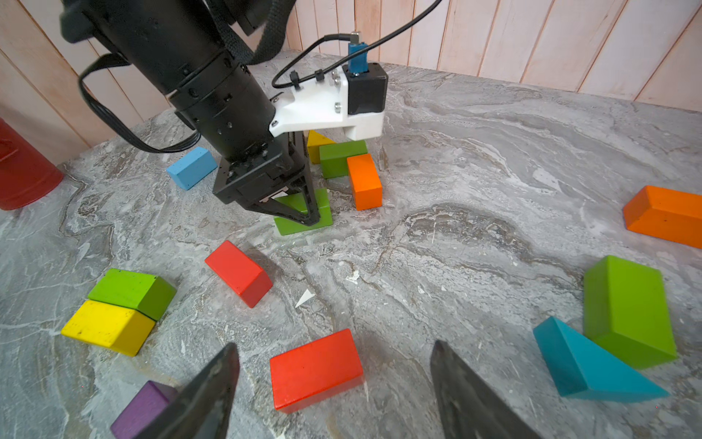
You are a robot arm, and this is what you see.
From the camera, how far is the green brick at <140, 291>? Use a full sentence. The range from the camera to the green brick at <140, 291> is 220 mm.
The length of the green brick at <140, 291> is what? Use a full sentence. Tip to tip, the green brick at <140, 291> measures about 67 mm.
